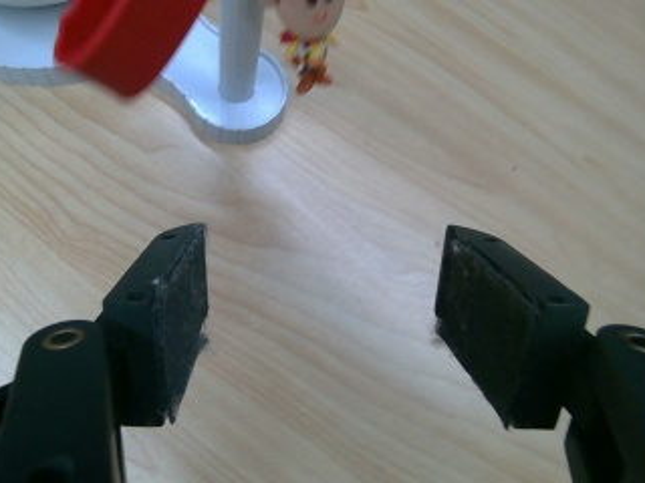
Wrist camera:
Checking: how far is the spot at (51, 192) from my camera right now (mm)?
Approx. 218 mm.
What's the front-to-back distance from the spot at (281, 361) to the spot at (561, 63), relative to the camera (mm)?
Approx. 95 mm.
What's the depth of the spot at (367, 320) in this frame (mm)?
Approx. 234 mm.
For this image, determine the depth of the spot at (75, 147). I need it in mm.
Approx. 227 mm.
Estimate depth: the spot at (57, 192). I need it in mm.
Approx. 218 mm.
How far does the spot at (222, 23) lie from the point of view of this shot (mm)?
Approx. 199 mm.
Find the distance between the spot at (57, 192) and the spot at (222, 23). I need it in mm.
Approx. 121 mm.
